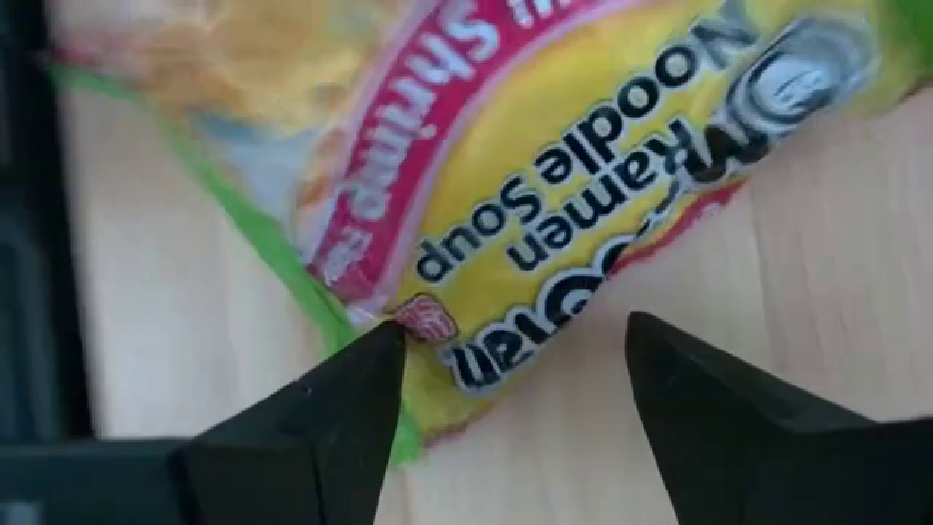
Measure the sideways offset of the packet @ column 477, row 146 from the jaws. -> Left by 0.3 in
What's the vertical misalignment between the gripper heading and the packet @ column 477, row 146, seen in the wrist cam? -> Up by 1.7 in
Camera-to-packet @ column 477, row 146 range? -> 3.8 in
